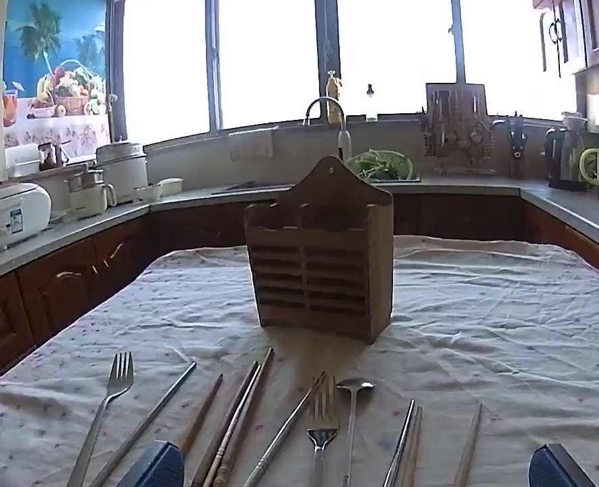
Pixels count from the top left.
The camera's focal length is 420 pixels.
1. Depth check: which is nearer the camera, point [525, 201] or point [451, 312]?
point [451, 312]
2. Which object has the greater depth, point [42, 413] or point [388, 93]?
point [388, 93]
3. Measure the straight-line distance from point [512, 237] to point [61, 36]. Report lengths in m.
2.46
4. I'm checking: point [61, 36] further than 3.6 m from the camera? Return a boolean.
false
5. Along the viewing direction, how far away is point [522, 238], in m?
1.25
